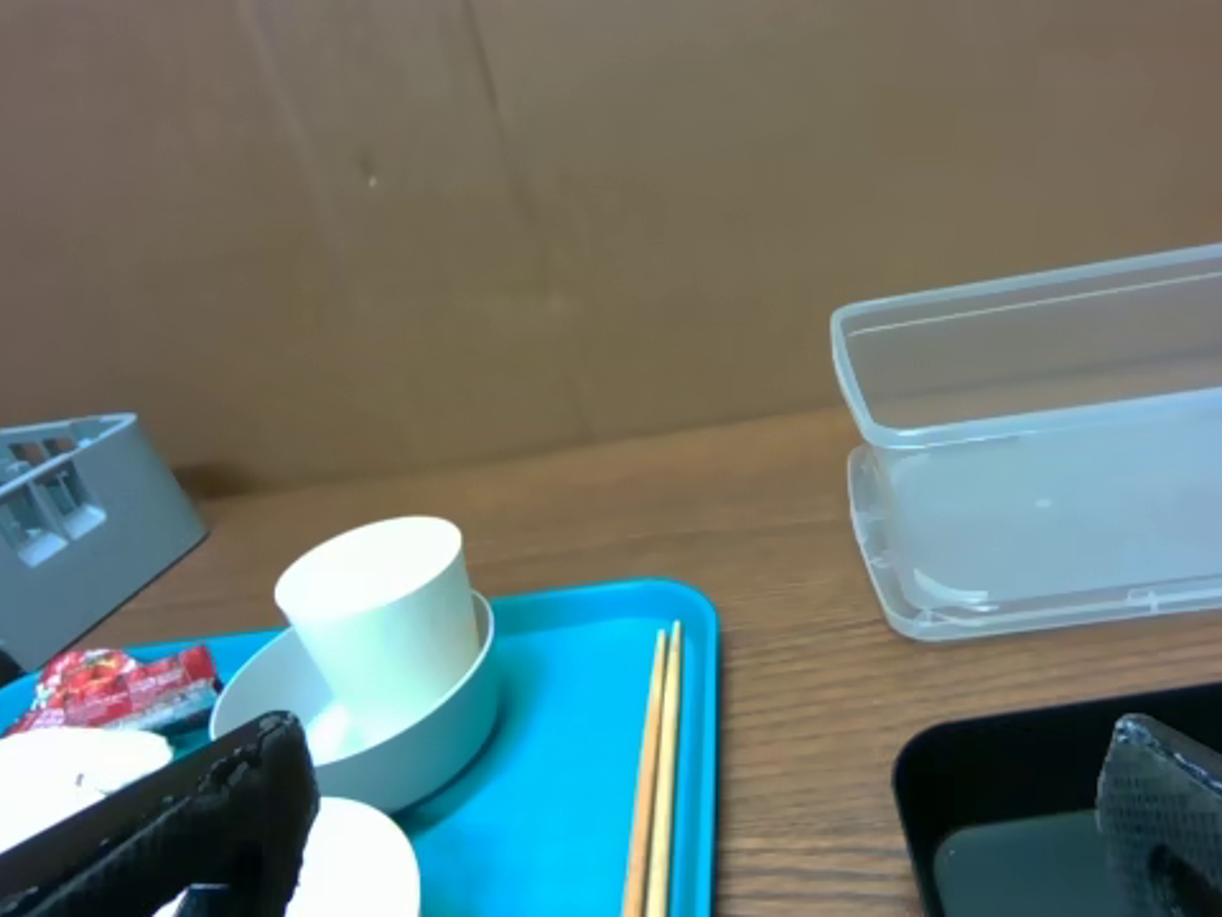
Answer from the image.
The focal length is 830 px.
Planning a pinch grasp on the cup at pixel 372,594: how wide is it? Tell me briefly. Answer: A grasp on the cup at pixel 372,594 requires a jaw opening of about 6.7 cm.
